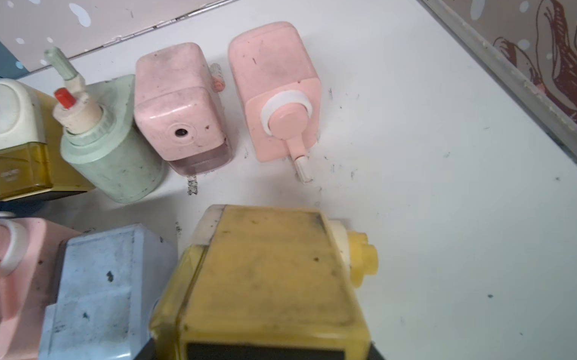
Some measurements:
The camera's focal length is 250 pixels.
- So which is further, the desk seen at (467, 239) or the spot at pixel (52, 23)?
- The spot at pixel (52, 23).
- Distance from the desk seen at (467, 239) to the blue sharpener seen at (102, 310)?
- 24.3 centimetres.
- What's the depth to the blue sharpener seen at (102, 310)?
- 12.9 centimetres.
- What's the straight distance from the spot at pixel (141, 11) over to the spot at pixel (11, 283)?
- 35.7 centimetres.
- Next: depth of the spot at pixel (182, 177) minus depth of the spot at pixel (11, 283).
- 10.2 centimetres.
